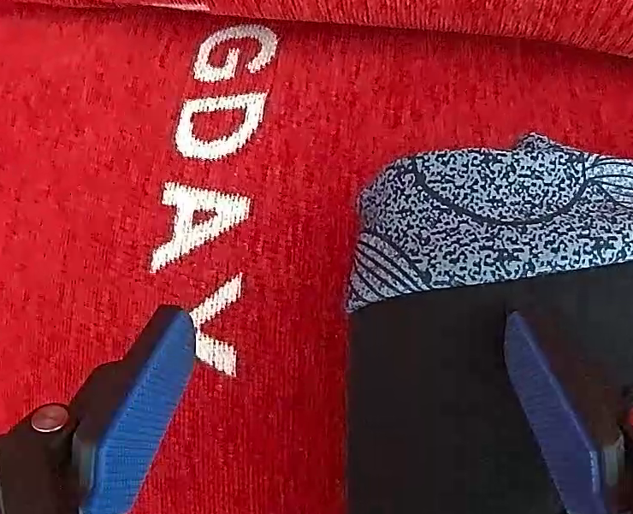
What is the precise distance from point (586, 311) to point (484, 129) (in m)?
0.104

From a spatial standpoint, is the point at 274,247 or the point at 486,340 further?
the point at 274,247

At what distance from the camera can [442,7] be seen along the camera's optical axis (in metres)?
0.163

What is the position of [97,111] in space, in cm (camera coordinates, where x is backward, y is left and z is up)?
(-19.7, 9.0, 5.6)

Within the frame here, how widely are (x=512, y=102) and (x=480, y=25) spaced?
4.1 cm

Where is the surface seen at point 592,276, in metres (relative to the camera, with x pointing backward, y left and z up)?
(-0.115, -0.066, -0.007)

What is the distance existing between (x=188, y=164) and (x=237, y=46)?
5.6 centimetres

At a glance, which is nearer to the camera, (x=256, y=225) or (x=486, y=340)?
(x=486, y=340)

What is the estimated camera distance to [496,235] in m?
0.121

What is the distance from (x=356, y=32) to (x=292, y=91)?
3.9 cm

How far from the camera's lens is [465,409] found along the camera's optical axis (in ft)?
0.376

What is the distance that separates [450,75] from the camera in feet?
0.658

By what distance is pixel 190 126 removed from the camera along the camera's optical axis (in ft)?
0.641

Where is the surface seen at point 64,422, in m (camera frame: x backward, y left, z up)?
(-0.080, 0.042, -0.030)

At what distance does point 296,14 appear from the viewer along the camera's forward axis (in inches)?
7.06

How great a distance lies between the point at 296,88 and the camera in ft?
0.653

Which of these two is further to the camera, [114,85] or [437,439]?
[114,85]

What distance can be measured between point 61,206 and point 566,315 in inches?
7.00

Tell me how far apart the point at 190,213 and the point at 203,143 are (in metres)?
0.028

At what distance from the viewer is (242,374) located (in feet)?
0.565

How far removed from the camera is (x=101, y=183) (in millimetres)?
191
